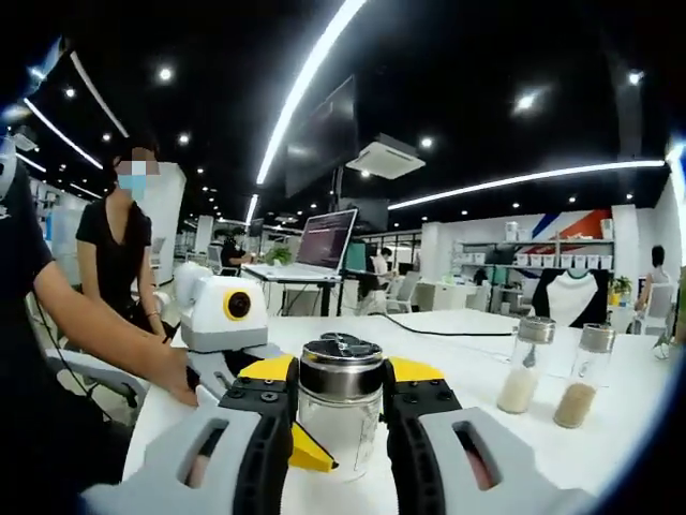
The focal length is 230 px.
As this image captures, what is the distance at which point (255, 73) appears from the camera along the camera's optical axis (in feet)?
5.698

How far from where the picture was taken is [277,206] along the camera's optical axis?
5.393 meters

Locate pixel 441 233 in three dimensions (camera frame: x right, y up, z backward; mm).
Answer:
(2509, 614, -5309)

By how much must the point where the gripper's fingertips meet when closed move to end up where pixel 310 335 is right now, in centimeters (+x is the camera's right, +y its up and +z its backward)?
(-8.0, -11.6, -34.8)

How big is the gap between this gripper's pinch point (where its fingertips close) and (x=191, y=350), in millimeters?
131

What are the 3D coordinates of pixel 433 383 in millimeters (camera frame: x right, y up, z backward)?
(37, -50, -75)

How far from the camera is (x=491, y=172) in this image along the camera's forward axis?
3.199m

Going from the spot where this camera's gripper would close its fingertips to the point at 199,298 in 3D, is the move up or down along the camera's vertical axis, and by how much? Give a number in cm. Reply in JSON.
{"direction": "up", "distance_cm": 2.5}

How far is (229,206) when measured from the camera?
17.970 feet

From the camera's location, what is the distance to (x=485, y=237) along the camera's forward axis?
453.0 cm

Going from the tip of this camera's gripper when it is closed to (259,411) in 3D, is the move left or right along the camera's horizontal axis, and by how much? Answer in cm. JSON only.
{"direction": "left", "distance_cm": 3.8}

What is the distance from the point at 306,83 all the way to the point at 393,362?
226.5 centimetres

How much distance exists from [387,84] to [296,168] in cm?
190.3

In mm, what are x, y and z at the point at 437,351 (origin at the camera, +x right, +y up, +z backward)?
(204, -199, -420)

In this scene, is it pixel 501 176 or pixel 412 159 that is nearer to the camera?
pixel 412 159

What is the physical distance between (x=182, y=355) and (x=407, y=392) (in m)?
0.211

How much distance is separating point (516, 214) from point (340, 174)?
5152mm

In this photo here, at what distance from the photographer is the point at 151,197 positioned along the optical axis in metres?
2.901

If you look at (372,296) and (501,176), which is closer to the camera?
(372,296)

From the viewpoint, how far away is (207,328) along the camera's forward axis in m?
0.141

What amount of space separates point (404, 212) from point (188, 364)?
18.644ft

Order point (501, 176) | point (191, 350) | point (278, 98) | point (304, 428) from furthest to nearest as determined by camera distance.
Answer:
point (501, 176)
point (278, 98)
point (191, 350)
point (304, 428)

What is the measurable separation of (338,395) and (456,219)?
599.6cm

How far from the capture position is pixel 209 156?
11.777ft

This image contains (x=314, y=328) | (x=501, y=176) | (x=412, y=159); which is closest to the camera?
(x=314, y=328)

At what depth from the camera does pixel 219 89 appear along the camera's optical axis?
1.907m

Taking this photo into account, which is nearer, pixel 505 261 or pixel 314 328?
pixel 314 328
